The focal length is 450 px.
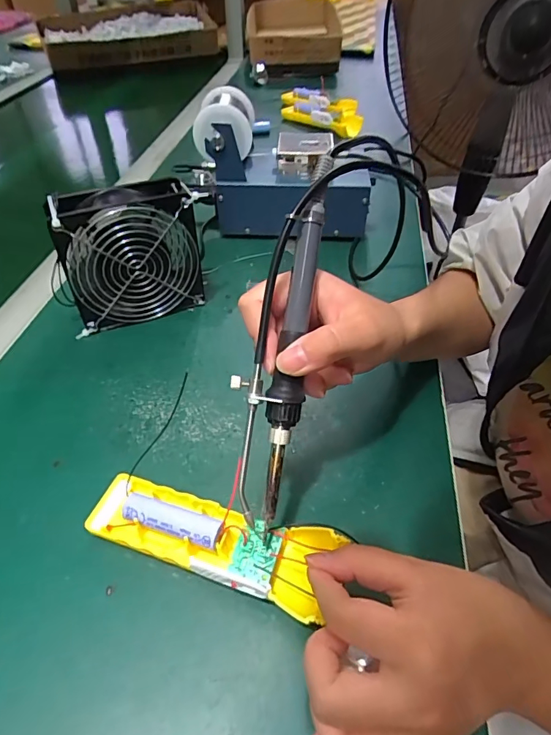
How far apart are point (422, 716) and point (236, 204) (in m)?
0.489

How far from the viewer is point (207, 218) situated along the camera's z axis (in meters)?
0.593

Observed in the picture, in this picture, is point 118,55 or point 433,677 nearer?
point 433,677

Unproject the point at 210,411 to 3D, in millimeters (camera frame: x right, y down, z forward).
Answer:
(-54, 37, 378)

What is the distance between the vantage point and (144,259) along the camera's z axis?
411 millimetres

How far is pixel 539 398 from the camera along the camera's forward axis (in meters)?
0.317

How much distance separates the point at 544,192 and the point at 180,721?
0.410 meters

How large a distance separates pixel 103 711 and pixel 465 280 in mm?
400

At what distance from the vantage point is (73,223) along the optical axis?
1.195 ft

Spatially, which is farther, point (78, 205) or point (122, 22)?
point (122, 22)

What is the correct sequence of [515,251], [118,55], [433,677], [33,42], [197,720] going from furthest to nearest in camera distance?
[33,42] → [118,55] → [515,251] → [197,720] → [433,677]

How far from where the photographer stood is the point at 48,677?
0.813 feet

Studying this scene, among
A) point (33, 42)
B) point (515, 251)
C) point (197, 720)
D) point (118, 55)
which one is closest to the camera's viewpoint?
point (197, 720)

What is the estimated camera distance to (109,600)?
0.275 metres

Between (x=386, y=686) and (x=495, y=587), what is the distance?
0.082m

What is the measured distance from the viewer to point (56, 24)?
1089 millimetres

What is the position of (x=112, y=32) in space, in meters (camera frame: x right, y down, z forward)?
(-0.402, -0.825, 1.117)

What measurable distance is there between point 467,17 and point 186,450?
751 millimetres

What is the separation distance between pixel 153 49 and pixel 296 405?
3.780 ft

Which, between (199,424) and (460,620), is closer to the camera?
(460,620)

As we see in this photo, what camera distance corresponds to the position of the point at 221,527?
276mm

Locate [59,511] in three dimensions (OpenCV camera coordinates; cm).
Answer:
(-15.2, 10.1, 31.9)

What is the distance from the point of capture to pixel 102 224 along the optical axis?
0.373 metres
